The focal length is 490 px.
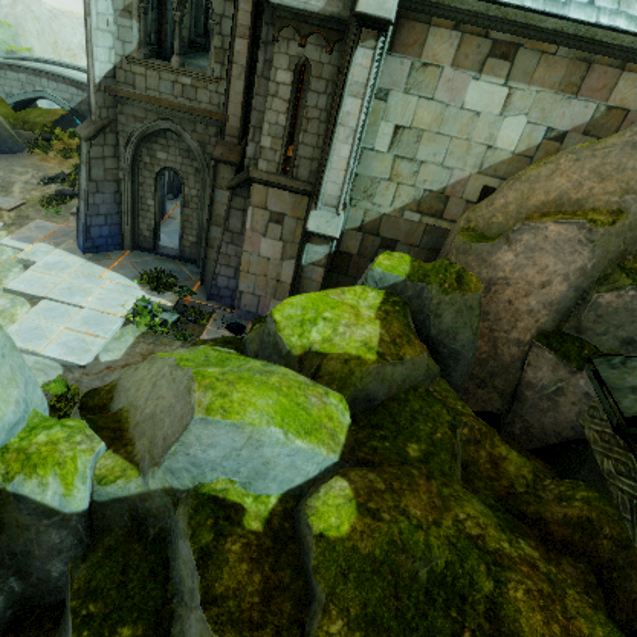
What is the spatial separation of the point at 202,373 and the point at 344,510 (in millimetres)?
2323

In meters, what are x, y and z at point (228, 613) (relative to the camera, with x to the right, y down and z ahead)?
(-0.86, 2.80, 4.33)

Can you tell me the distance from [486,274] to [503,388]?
7.72 ft

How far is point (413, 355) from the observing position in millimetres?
7707

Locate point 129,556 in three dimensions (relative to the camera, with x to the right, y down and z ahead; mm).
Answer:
(-2169, 2728, 5216)

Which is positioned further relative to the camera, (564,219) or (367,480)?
(564,219)

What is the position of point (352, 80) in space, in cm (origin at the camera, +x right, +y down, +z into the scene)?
(63, -478, 1052)

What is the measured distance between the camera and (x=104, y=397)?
24.9ft

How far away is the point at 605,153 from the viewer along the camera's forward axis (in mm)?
9416

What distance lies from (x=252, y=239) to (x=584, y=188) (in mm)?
7614

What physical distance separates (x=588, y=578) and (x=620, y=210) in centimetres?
635

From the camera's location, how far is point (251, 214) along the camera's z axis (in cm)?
1294

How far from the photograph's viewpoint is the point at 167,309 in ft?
47.1

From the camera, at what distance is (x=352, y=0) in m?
10.4

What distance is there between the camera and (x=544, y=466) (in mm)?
8649

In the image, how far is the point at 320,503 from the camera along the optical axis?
5.10m

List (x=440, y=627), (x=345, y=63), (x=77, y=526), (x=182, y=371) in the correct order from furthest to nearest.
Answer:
(x=345, y=63) > (x=182, y=371) > (x=77, y=526) > (x=440, y=627)

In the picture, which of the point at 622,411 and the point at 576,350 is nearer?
the point at 622,411

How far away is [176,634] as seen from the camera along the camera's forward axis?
458cm

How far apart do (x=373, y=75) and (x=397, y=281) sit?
175 inches

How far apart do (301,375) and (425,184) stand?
7022 mm

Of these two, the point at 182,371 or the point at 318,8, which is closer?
the point at 182,371

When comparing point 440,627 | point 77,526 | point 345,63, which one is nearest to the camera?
point 440,627
